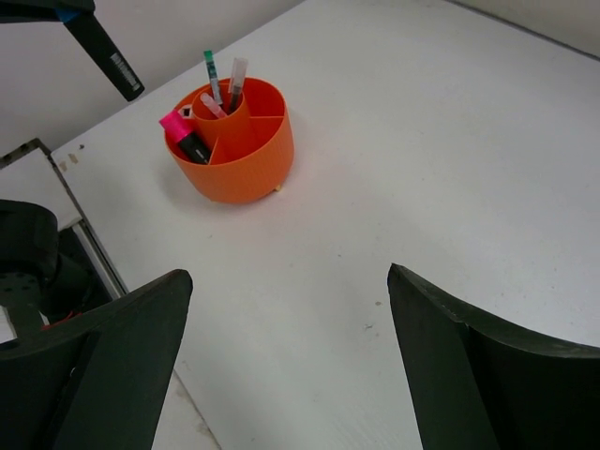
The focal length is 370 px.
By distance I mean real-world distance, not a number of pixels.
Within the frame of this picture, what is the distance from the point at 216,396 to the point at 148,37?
57.3 cm

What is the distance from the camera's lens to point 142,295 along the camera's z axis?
0.11 metres

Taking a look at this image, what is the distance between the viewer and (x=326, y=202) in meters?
0.46

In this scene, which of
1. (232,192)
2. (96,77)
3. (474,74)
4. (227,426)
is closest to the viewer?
(227,426)

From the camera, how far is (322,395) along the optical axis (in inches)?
13.83

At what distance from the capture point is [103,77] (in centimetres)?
61.0

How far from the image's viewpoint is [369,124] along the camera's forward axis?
0.52 metres

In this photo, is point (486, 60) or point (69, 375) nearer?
point (69, 375)

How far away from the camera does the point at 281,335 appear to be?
0.39 metres

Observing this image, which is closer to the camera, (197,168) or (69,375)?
(69,375)

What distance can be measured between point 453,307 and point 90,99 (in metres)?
0.70

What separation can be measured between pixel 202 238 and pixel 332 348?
20.9cm

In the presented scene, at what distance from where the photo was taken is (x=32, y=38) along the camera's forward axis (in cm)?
52.2

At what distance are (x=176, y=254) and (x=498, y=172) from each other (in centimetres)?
40.9

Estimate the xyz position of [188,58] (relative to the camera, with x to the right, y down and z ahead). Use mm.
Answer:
(-209, -312, 679)

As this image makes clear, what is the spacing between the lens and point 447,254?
0.41 m

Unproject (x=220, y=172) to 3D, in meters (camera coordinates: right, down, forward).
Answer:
(-0.088, -0.060, 0.402)
